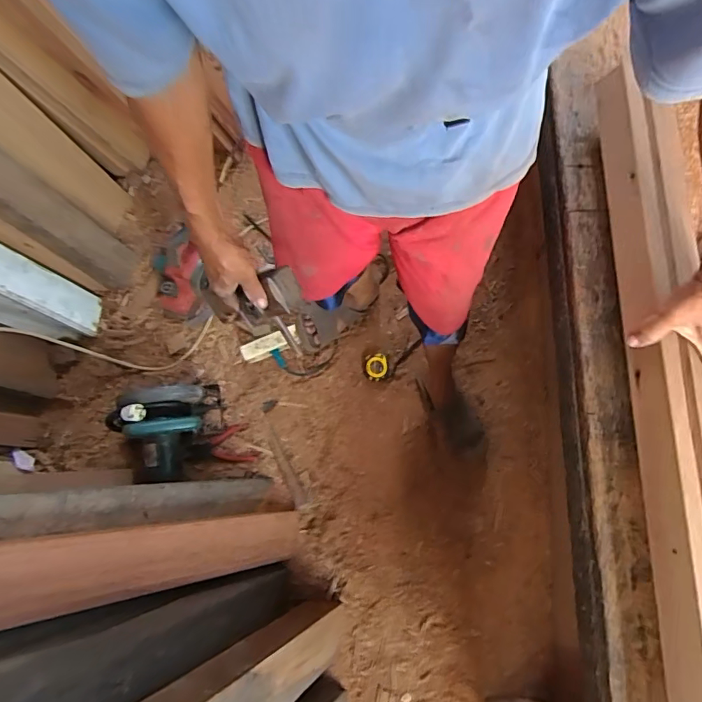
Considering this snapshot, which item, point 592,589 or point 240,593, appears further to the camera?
point 240,593

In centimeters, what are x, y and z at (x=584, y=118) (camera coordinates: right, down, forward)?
(35.7, -35.4, 72.8)

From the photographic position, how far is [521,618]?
1050 mm

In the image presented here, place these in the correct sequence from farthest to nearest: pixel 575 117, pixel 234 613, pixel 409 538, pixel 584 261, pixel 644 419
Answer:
pixel 409 538
pixel 234 613
pixel 575 117
pixel 584 261
pixel 644 419

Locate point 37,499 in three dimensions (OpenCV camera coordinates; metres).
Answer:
(-0.461, 0.221, 0.733)

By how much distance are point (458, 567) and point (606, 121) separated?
3.133 feet

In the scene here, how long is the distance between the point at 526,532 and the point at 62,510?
966 millimetres

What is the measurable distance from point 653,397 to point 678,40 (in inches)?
14.38

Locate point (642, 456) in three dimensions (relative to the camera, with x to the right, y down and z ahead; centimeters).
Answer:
(33.5, 12.1, 53.3)

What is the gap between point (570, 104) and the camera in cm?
73.3

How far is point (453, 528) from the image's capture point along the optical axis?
1.15m

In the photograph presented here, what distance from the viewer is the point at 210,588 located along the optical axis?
881mm

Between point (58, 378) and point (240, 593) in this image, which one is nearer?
point (240, 593)

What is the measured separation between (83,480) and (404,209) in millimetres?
863

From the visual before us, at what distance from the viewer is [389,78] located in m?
0.35

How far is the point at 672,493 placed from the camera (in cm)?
50.1

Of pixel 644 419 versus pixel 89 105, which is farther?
pixel 89 105

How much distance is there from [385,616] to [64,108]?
155.6 cm

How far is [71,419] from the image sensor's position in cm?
128.2

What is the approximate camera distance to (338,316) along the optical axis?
4.242ft

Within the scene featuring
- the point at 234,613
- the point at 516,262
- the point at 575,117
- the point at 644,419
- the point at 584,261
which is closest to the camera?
the point at 644,419

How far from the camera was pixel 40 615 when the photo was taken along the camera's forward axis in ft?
2.18

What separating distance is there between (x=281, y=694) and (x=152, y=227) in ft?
3.85
